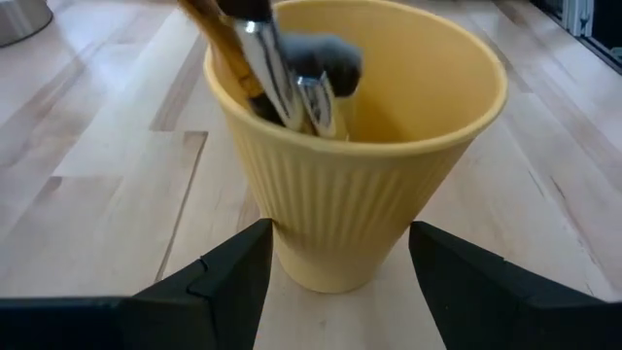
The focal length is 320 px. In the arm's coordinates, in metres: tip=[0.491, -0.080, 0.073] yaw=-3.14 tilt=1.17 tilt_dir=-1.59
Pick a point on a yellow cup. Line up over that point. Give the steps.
Yellow cup: pixel (355, 146)
Where the gripper would land: (336, 265)
Error right in the picture ≈ -0.004 m
Error up in the picture ≈ -0.015 m (as if seen from straight overhead; perspective puts the point's pixel above the landing spot)
Picture right, in the arm's axes = (cos(yaw), sin(yaw)) = (cos(-3.14), sin(-3.14)) = (-1.000, -0.002)
Picture up, in the arm's axes = (-sin(yaw), cos(yaw)) = (0.002, -1.000)
Move = error right × picture right + error up × picture up = -0.004 × (-1.000, -0.002) + (-0.015) × (0.002, -1.000) = (0.004, 0.015) m
New position = tip + move = (0.491, -0.080) + (0.004, 0.015) = (0.495, -0.065) m
Length of the move = √(0.004² + 0.015²) = 0.016 m
Lined up already (within 0.02 m)? 0.016 < 0.02, so yes
